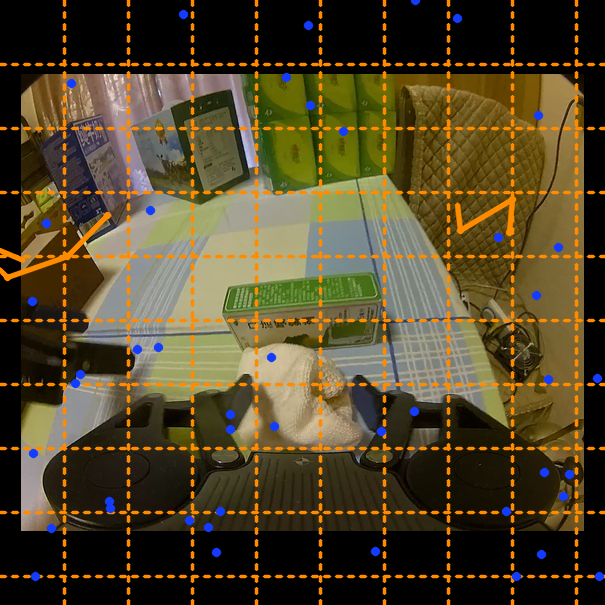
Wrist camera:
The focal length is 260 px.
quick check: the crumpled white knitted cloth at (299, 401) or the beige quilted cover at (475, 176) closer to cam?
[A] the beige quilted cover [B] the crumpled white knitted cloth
B
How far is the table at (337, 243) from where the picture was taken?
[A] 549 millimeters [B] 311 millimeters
B
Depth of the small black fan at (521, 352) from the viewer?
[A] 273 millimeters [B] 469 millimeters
B
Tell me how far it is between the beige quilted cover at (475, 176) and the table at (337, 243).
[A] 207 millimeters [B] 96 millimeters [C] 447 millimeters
C
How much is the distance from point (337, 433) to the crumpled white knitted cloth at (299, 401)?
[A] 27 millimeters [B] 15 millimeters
A
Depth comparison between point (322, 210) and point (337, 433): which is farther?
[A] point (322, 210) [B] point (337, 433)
A
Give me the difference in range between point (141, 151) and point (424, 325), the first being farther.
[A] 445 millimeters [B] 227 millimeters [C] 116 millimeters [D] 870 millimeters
B
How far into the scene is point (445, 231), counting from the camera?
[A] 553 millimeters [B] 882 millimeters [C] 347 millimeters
A
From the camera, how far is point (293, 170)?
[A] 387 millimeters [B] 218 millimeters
A
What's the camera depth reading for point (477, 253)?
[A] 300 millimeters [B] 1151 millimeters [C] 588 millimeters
C
